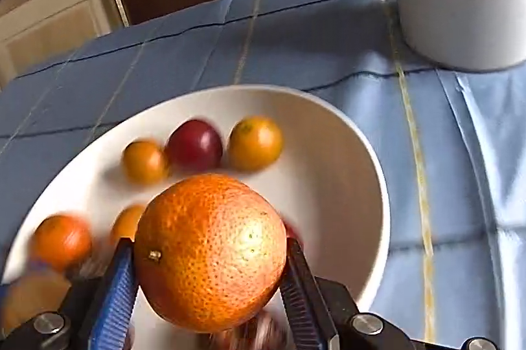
Question: To hold on to the plate seen at (x=350, y=160) for as long as possible while panning, which way should the camera go, left or right? Format: JSON
Answer: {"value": "right"}

Question: Would the centre of the photo get closer to the plate seen at (x=350, y=160) if the plate seen at (x=350, y=160) were nudged slightly leftward? Format: JSON
Answer: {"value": "yes"}

